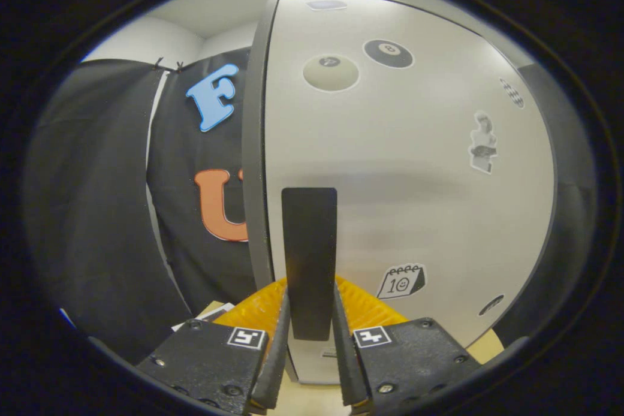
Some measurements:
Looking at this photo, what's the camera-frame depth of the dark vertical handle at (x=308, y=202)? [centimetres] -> Roughly 10.5 centimetres from the viewpoint.
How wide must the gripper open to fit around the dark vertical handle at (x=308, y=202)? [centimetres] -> It's about 2.8 centimetres across.
